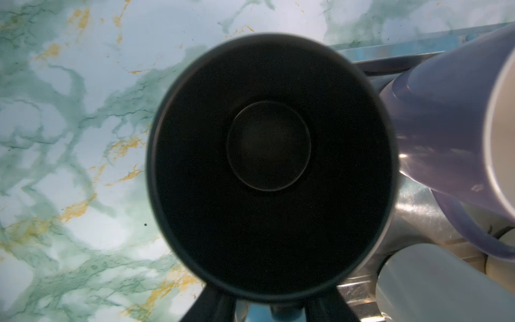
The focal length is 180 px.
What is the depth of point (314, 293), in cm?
6.1
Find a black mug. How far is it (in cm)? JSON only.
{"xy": [272, 169], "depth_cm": 14.6}
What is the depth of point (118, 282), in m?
0.162
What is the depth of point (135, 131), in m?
0.146
